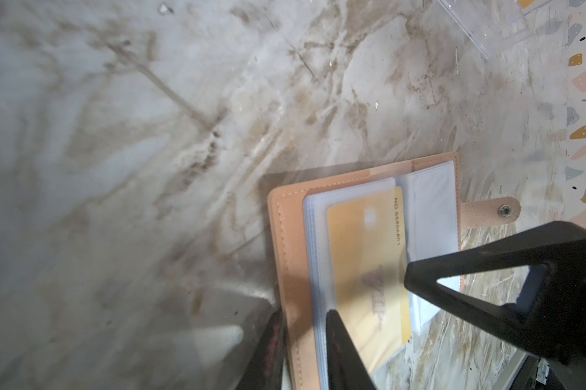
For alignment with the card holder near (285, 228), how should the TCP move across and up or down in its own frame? Move the gripper 0.8cm left and 3.5cm up.
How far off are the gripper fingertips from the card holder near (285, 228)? Looks like 3.8cm.
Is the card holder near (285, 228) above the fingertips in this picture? Yes.
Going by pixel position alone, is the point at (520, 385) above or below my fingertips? The point at (520, 385) appears below the fingertips in the frame.
